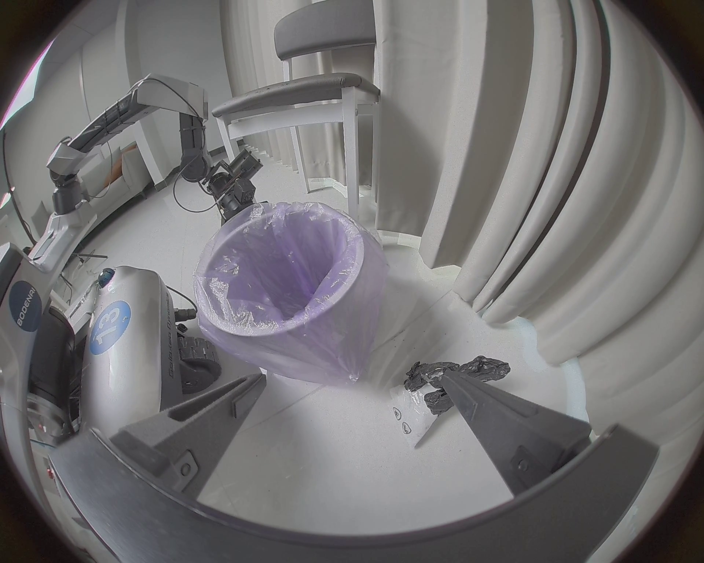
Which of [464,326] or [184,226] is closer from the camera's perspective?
[464,326]

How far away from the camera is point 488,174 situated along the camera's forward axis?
0.941ft

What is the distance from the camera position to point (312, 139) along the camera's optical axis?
763 mm

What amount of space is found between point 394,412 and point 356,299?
0.239 m

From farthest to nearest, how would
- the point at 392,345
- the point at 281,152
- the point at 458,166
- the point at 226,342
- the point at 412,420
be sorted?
the point at 281,152 → the point at 392,345 → the point at 458,166 → the point at 412,420 → the point at 226,342

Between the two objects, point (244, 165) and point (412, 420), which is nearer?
point (412, 420)

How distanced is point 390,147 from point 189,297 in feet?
2.396

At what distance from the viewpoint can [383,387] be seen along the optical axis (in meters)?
0.337

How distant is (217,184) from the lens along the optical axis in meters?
0.318

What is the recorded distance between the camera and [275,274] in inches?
12.92

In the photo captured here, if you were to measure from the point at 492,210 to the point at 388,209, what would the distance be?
316 millimetres

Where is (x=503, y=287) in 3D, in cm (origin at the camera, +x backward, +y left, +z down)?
(-32.3, -31.0, 1.2)

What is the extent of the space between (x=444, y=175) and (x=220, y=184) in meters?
0.473

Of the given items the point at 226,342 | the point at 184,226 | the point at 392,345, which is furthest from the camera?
the point at 184,226

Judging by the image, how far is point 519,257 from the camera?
26.1 centimetres

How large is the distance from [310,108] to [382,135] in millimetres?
182

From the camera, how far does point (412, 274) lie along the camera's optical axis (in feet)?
1.672

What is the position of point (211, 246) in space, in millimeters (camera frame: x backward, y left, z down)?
(-248, 213, -53)

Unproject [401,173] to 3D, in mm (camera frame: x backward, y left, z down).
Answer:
(-448, -131, -284)

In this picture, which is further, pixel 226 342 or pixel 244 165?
pixel 244 165

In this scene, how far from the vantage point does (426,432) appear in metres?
0.278

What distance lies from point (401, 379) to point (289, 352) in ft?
0.836

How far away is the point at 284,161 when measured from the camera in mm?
1140
